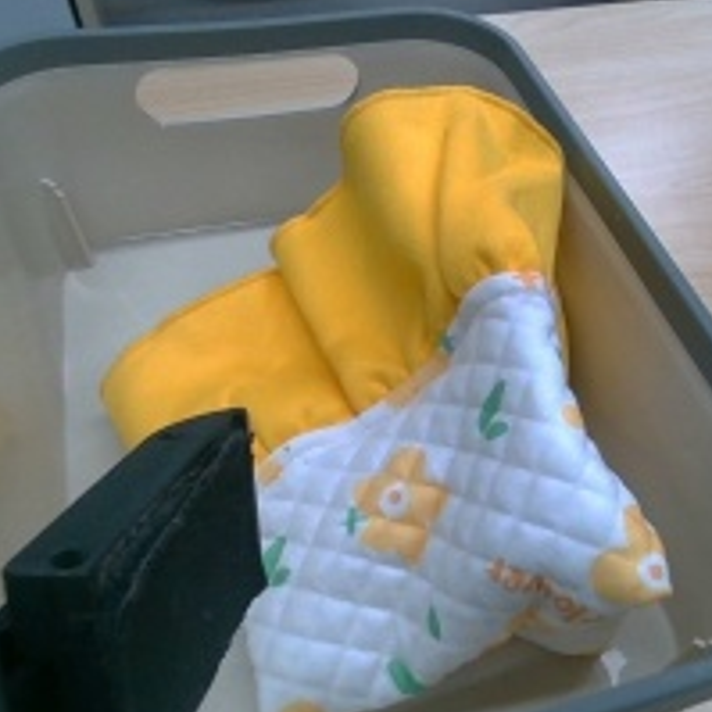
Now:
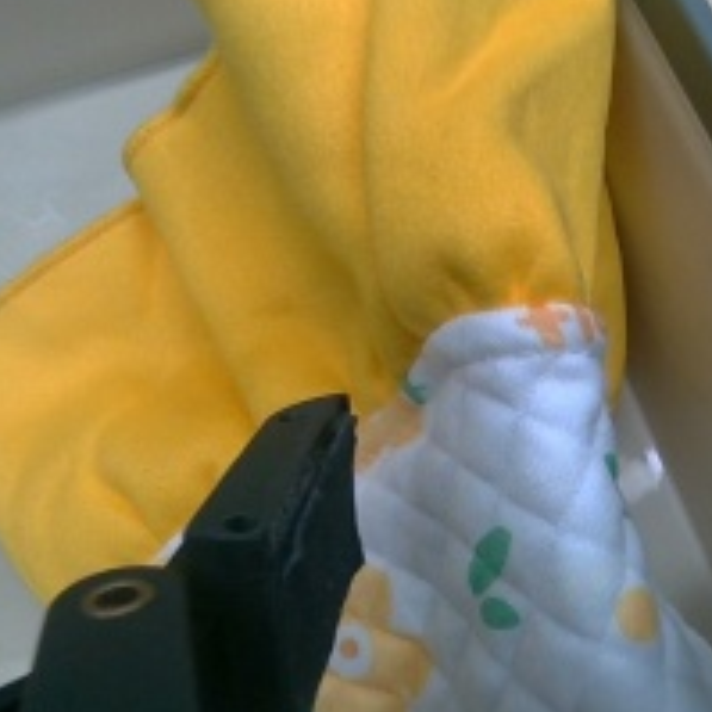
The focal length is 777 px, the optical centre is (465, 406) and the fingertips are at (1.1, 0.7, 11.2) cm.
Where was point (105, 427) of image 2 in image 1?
[231, 393]
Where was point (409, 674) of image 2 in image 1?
[433, 509]
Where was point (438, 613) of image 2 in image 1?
[456, 461]
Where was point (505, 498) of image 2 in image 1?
[502, 367]
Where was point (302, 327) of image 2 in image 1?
[378, 325]
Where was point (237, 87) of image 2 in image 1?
[360, 190]
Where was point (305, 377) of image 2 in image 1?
[376, 355]
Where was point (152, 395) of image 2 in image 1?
[265, 377]
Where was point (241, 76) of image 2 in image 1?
[368, 180]
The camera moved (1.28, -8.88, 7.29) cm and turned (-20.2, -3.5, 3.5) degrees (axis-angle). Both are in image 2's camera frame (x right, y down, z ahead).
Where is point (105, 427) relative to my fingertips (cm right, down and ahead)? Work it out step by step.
In image 1: (231, 393)
Lens distortion: small
With the camera's turn undone = (231, 393) rotated by (20.2, 3.5, -3.5) degrees = (259, 122)
Disparity in y = 122 − 427 = -305 px
Pixels from centre = 122 − 406 = -284 px
Depth = (focal length × move down − pixels from centre × move ahead) ÷ disparity = (777 × (-8.88) − (-284) × 7.29) ÷ (-305) = (-6899.76 − (-2070.36)) ÷ (-305) = -4829.4 ÷ (-305) = 15.8 cm
Right of the camera = (x − centre x) × depth ÷ focal length = (105 − 465) × 15.8 ÷ 777 = -7.3 cm
Down from the camera = (y − centre y) × depth ÷ focal length = (427 − 406) × 15.8 ÷ 777 = 0.4 cm
From the fingertips = (right, down, depth) − fingertips = (-7.3, 0.4, 15.8) − (1.1, 0.7, 11.2) = (-8.4, -0.3, 4.6) cm
If I closed now, would that point be between the fingertips? no
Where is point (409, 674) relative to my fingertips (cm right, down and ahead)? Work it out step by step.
In image 1: (433, 509)
Lens distortion: small
With the camera's turn undone = (433, 509) rotated by (20.2, 3.5, -3.5) degrees = (479, 232)
Disparity in y = 232 − 674 = -442 px
Pixels from centre = 232 − 406 = -174 px
Depth = (focal length × move down − pixels from centre × move ahead) ÷ disparity = (777 × (-8.88) − (-174) × 7.29) ÷ (-442) = (-6899.76 − (-1268.46)) ÷ (-442) = -5631.3 ÷ (-442) = 12.7 cm
Right of the camera = (x − centre x) × depth ÷ focal length = (409 − 465) × 12.7 ÷ 777 = -0.9 cm
Down from the camera = (y − centre y) × depth ÷ focal length = (674 − 406) × 12.7 ÷ 777 = 4.4 cm
From the fingertips = (right, down, depth) − fingertips = (-0.9, 4.4, 12.7) − (1.1, 0.7, 11.2) = (-2.0, 3.7, 1.5) cm
If I closed now, would that point be between the fingertips? no
